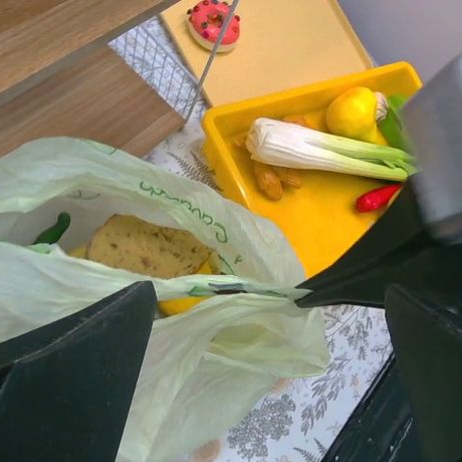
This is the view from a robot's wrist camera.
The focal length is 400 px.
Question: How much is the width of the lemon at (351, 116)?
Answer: About 6.6 centimetres.

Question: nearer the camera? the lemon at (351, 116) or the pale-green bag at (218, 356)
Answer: The pale-green bag.

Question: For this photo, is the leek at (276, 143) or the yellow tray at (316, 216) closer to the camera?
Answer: The leek.

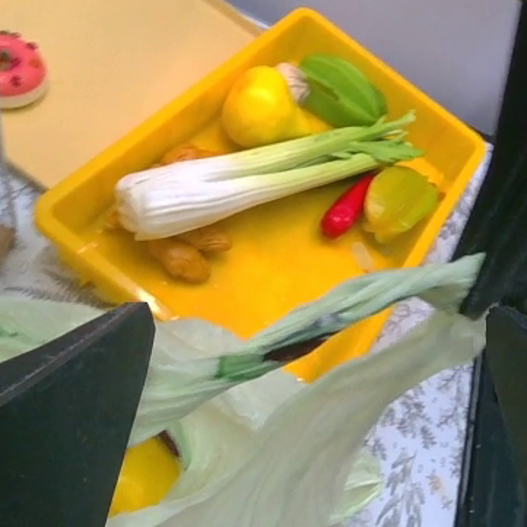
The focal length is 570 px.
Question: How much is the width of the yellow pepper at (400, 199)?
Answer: About 5.7 centimetres.

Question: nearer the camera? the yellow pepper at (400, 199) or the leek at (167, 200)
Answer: The leek.

